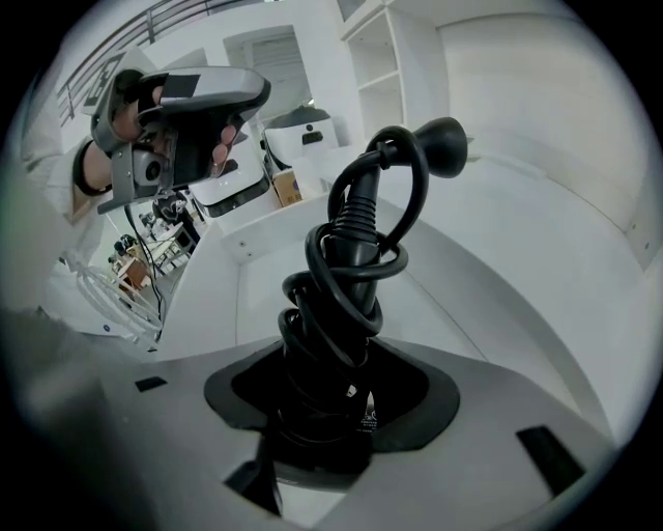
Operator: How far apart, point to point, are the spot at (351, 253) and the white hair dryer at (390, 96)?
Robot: The camera can't see the white hair dryer from here.
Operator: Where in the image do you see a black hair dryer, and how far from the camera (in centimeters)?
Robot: (346, 279), 6.8 cm
